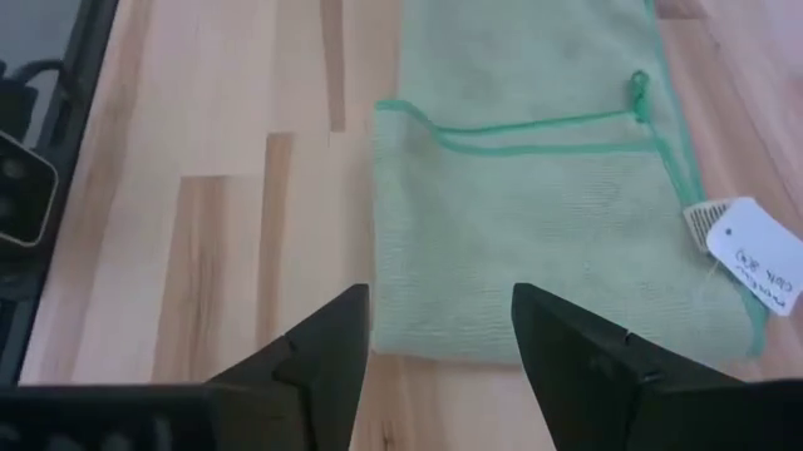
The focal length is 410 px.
Going to the small white tag at <757, 248> and then back again, does the gripper move rightward first, in the camera's view?
yes
If the left and right halves of the photo were swapped, would the small white tag at <757, 248> end up in the right half?
no
